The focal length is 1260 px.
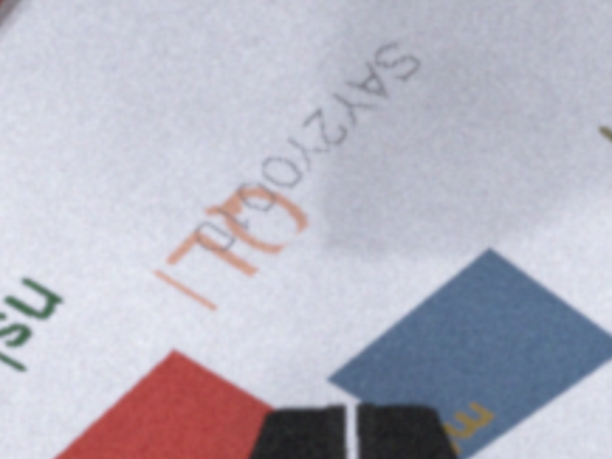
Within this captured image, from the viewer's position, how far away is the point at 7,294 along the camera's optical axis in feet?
0.482

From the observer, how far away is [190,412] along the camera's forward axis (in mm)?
158

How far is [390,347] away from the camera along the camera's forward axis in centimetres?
15.0

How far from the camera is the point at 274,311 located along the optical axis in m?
0.147

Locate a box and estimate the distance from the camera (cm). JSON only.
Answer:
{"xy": [376, 170], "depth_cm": 13.4}

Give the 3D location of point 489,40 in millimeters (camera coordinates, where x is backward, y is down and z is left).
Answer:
(-123, -18, -18)

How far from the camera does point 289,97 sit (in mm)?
128

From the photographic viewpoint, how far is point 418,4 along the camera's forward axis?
0.121m

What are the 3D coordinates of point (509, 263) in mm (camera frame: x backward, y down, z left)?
(-141, 4, -23)

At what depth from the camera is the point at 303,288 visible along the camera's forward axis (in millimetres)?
145

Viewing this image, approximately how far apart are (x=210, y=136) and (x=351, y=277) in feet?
0.080

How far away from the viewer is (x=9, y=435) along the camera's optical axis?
16.3 cm
